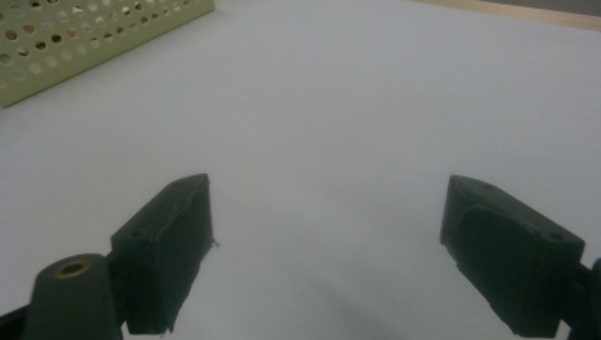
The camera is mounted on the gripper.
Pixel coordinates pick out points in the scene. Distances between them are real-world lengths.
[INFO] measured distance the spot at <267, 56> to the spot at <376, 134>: 0.157 m
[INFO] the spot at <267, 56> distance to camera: 0.322 m
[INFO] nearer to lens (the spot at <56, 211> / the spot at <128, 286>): the spot at <128, 286>
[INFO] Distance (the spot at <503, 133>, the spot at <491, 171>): 0.040 m
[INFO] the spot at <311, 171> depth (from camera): 0.207 m
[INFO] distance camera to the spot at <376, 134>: 0.226 m
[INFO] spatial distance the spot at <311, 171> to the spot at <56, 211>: 0.164 m
